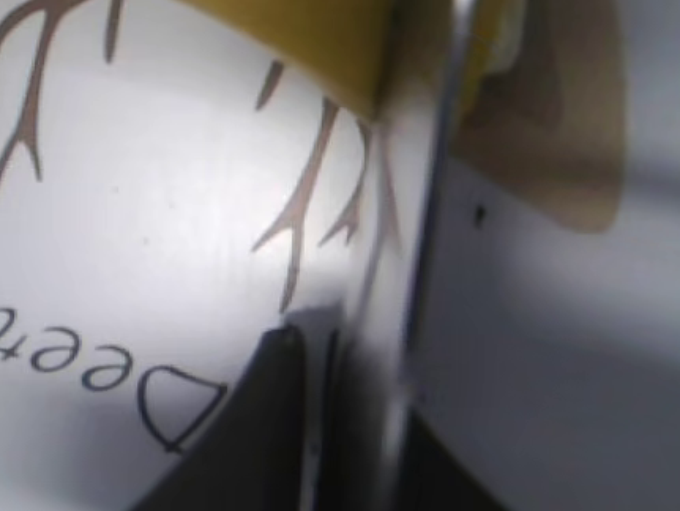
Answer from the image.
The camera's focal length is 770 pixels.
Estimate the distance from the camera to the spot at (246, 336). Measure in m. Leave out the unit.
0.129
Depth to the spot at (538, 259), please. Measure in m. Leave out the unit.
0.122
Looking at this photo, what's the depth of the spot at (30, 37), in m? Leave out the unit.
0.125
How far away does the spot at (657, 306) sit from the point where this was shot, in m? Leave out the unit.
0.122
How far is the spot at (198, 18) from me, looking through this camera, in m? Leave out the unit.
0.121
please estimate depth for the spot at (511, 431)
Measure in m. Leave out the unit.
0.127
